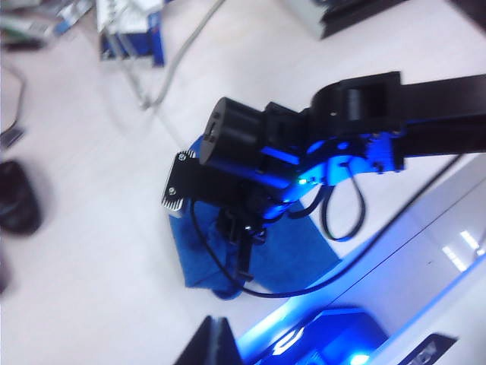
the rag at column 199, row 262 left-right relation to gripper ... Left.
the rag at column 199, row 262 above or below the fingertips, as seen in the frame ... Above.
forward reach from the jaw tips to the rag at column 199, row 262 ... 25.1 cm.
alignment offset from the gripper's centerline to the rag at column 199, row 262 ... Left 5.3 cm / down 20.4 cm.
